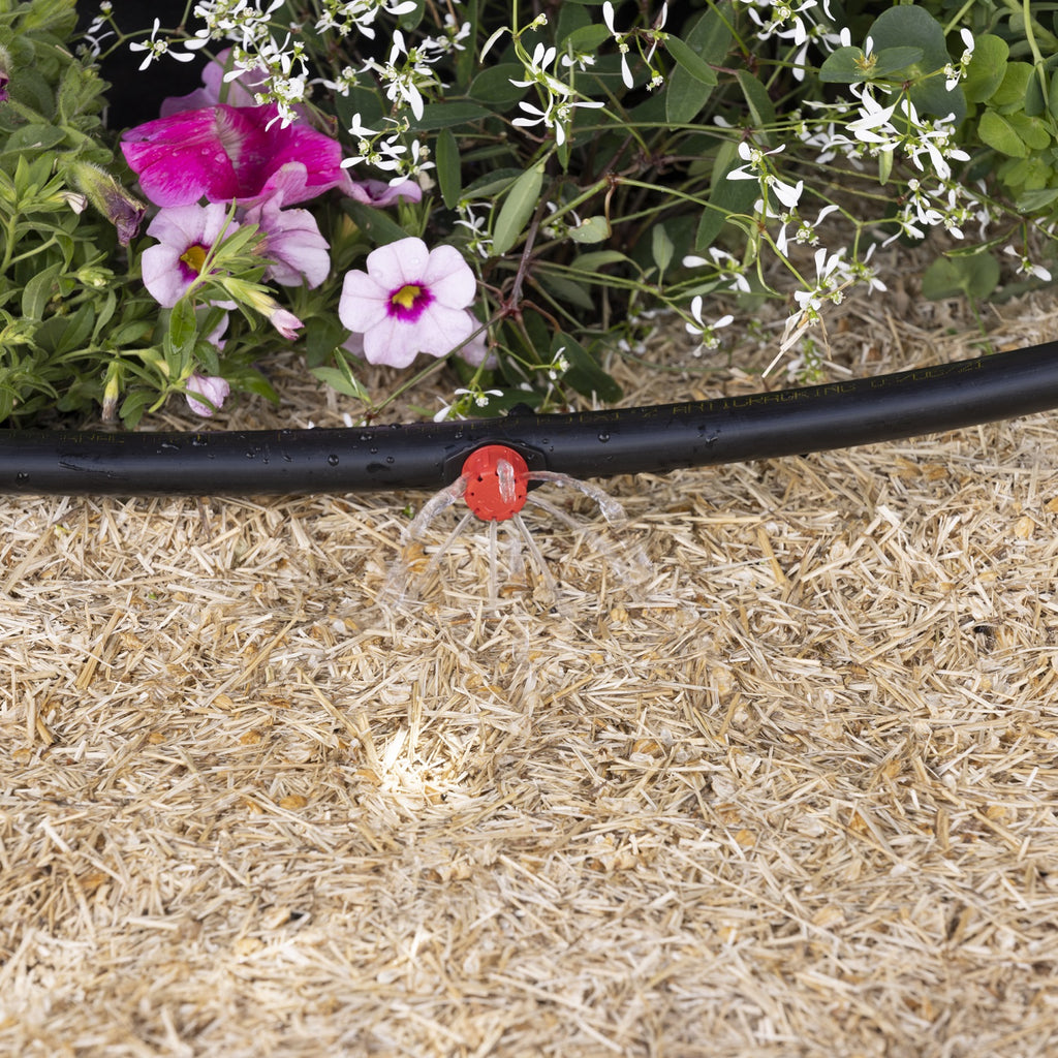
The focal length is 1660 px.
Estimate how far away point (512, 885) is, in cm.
39.2
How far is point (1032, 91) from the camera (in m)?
0.463
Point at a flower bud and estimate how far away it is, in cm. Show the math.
Pixel: (111, 199)
Endpoints: (76, 162), (137, 230)
Apparent size = √((137 - 76)² + (230 - 162)²) = 91 px
Actual size ≈ 2.5 cm
Depth = focal length · actual size / apparent size = 1660 · 2.5 / 91 = 45.6 cm
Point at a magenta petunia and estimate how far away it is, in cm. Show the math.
Pixel: (231, 157)
Endpoints: (122, 150), (340, 163)
Apparent size = √((340 - 122)² + (163 - 150)²) = 218 px
Actual size ≈ 6.1 cm
Depth = focal length · actual size / apparent size = 1660 · 6.1 / 218 = 46.4 cm
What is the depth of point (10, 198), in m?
0.439
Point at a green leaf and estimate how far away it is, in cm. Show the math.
Pixel: (867, 63)
Endpoints: (819, 71), (922, 55)
Apparent size = √((922 - 819)² + (71 - 55)²) = 104 px
Actual size ≈ 2.7 cm
Depth = focal length · actual size / apparent size = 1660 · 2.7 / 104 = 43.1 cm
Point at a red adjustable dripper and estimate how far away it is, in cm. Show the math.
Pixel: (495, 483)
Endpoints: (494, 444), (497, 521)
Apparent size = √((497 - 494)² + (521 - 444)²) = 77 px
Actual size ≈ 2.1 cm
Depth = focal length · actual size / apparent size = 1660 · 2.1 / 77 = 45.3 cm
